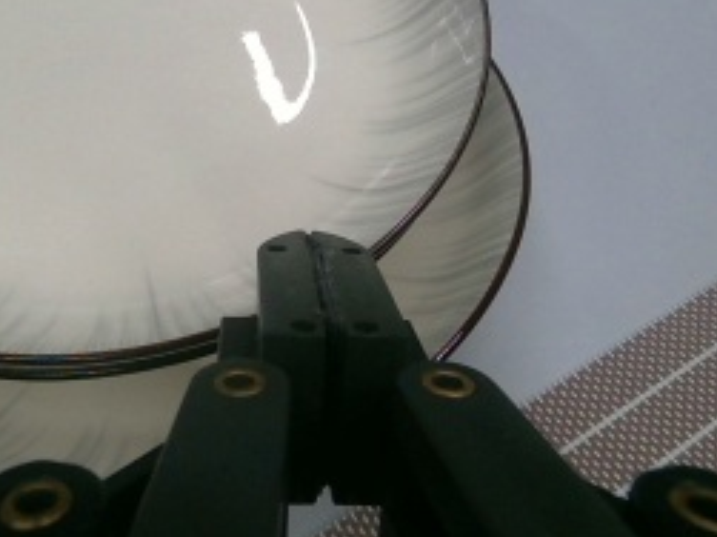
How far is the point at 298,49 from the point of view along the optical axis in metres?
0.178

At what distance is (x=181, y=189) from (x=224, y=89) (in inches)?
1.28

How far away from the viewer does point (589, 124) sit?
0.684 ft

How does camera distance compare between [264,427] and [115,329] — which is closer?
[264,427]

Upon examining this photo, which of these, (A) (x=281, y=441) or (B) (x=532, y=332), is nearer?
(A) (x=281, y=441)

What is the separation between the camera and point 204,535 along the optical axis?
0.050 meters

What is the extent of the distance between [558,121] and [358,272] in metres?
0.135

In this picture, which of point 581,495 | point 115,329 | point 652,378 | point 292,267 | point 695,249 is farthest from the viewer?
point 695,249

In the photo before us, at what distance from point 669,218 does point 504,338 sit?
0.067m

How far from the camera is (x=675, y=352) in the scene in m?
0.165

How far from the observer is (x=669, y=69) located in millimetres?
229

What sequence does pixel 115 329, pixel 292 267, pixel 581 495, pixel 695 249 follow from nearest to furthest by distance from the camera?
pixel 581 495
pixel 292 267
pixel 115 329
pixel 695 249

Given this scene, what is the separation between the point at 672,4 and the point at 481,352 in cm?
17.4

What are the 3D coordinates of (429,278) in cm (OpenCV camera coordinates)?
(1.5, 0.2, 14.6)

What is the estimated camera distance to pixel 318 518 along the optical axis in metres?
0.129

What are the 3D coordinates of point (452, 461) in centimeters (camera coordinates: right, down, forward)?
(0.9, 1.9, 6.2)

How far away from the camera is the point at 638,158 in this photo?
202 mm

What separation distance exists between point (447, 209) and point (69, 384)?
0.313ft

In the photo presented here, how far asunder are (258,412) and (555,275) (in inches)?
4.90

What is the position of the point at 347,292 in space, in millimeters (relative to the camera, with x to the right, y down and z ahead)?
(-2, 4, 91)

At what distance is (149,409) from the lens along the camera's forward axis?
0.124 metres

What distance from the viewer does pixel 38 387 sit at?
0.398ft

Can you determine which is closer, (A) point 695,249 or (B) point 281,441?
(B) point 281,441
